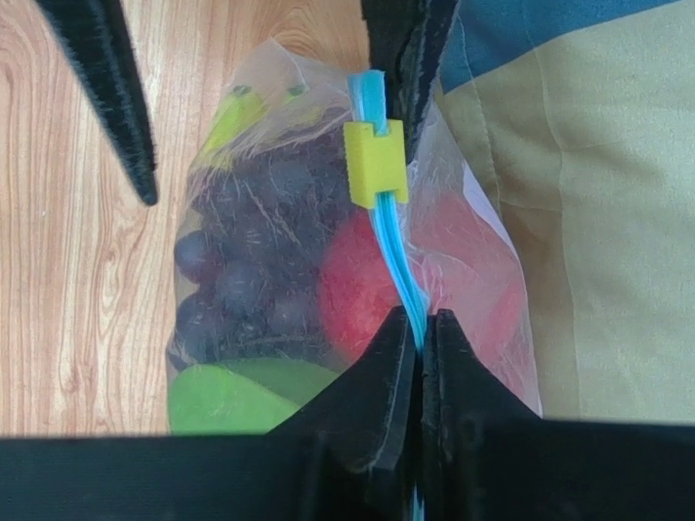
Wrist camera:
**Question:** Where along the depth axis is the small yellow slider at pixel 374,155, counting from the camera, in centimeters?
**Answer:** 10.3 centimeters

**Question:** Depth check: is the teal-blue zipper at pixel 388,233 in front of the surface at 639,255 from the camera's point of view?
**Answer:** yes

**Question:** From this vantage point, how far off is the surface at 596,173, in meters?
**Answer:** 0.265 meters

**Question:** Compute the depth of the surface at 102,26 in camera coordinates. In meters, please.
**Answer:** 0.087 meters

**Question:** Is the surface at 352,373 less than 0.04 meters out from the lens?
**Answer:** no

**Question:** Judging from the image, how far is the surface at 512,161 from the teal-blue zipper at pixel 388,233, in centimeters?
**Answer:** 21.7 centimeters

